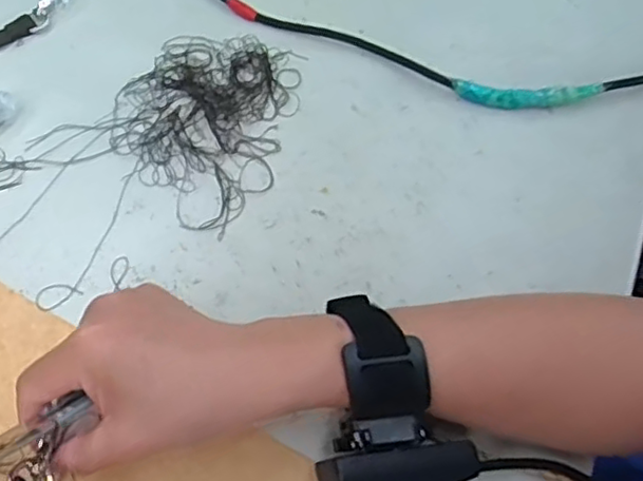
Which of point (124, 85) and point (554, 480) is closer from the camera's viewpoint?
point (554, 480)

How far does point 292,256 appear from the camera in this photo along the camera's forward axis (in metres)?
0.409

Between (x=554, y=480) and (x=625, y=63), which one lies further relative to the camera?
(x=625, y=63)

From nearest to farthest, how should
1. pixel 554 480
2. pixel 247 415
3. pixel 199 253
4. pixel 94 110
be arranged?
pixel 247 415
pixel 554 480
pixel 199 253
pixel 94 110

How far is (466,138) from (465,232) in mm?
76

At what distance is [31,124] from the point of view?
429 millimetres

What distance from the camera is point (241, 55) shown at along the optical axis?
0.479m

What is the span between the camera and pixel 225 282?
394mm

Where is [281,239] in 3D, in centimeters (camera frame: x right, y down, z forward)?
(-2.8, -0.1, 41.4)

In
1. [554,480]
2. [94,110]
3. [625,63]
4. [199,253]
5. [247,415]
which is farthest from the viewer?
[625,63]

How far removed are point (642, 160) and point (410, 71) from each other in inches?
6.29

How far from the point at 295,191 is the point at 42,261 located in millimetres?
168

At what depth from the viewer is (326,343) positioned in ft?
1.011

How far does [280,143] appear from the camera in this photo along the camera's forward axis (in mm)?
450

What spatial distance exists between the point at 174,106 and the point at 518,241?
24.2 centimetres

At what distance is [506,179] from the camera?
1.523 feet

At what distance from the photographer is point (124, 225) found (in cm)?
40.3

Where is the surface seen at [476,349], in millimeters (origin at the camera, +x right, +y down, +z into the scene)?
(65, 48, 316)

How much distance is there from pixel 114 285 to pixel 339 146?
0.179m

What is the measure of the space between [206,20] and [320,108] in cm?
12.0

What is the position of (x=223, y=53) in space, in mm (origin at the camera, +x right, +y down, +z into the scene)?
(-75, -142, 480)

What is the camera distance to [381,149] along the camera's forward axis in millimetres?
459

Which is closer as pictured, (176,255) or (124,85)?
(176,255)
